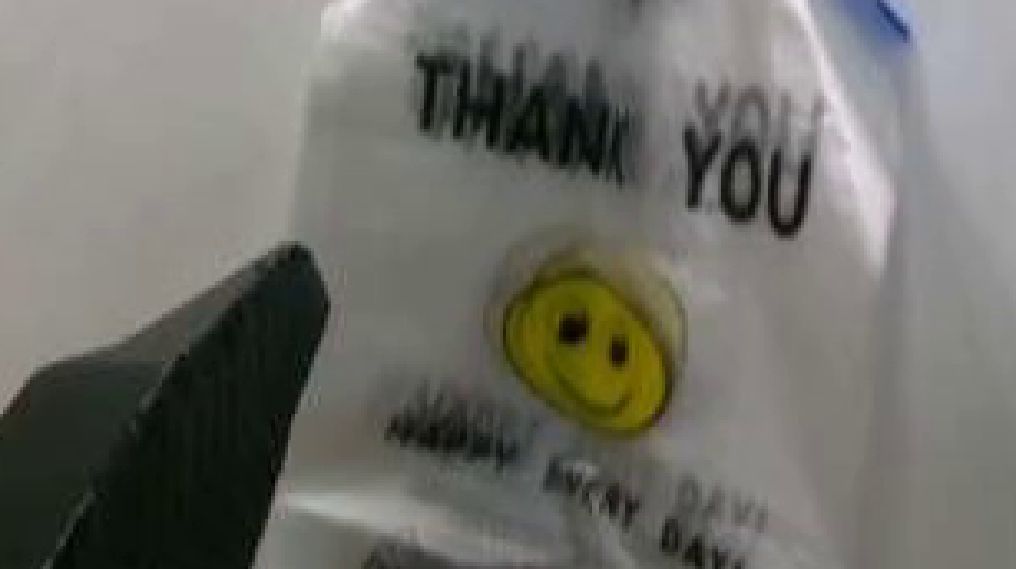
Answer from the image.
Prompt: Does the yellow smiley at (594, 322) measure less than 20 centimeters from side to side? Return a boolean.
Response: true

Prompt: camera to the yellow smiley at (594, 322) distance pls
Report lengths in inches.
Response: It's roughly 22.7 inches from the lens.

